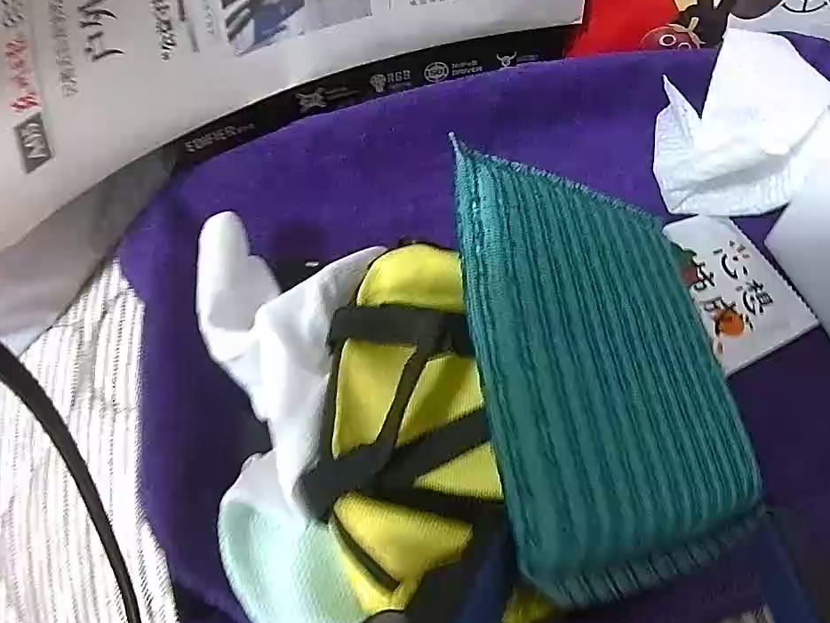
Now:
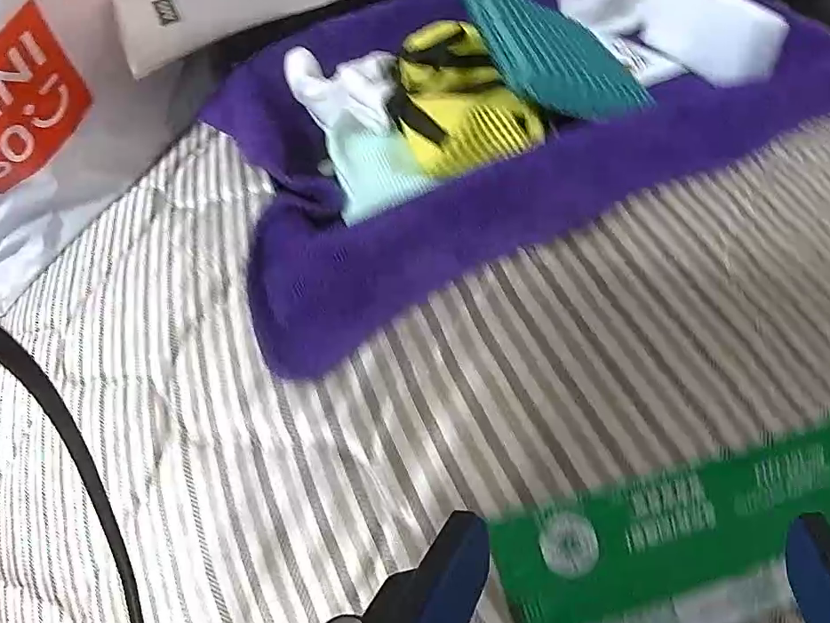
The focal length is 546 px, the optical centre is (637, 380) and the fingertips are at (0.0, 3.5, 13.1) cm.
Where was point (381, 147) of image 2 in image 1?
[302, 558]
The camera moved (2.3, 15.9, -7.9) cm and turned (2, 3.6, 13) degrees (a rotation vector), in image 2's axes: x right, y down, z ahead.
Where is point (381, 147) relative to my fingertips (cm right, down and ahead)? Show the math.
In image 1: (302, 558)
Lens distortion: too large to triangulate
Estimated depth ≈ 18.5 cm
Right of the camera ≈ -10.1 cm
Down from the camera ≈ -9.3 cm
Offset = (right, down, depth) − fingertips = (-10.1, -9.3, 18.5) − (0.0, 3.5, 13.1) = (-10.1, -12.8, 5.4) cm
Between the fingers? no
